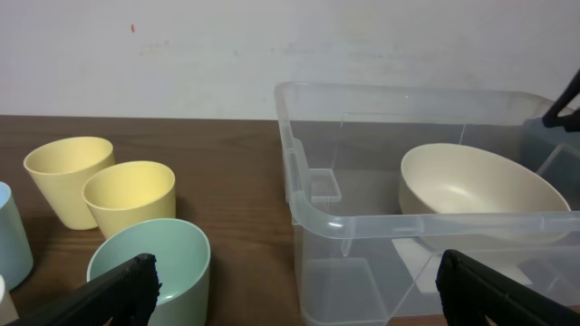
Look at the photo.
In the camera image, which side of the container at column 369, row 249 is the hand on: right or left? Left
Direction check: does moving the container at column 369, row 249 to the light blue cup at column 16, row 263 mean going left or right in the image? Left
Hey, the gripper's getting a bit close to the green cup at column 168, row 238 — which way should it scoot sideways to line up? Left
